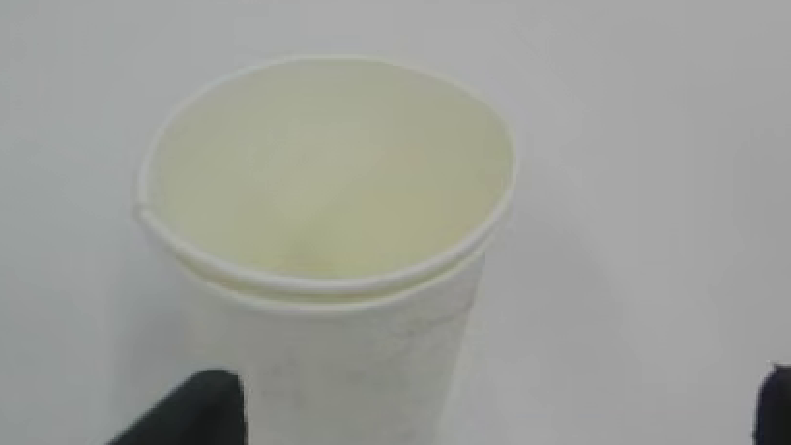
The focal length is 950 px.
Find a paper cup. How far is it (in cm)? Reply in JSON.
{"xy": [323, 196], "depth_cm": 22.8}
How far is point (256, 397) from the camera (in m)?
0.188
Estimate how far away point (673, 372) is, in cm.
26.1
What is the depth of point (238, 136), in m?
0.205
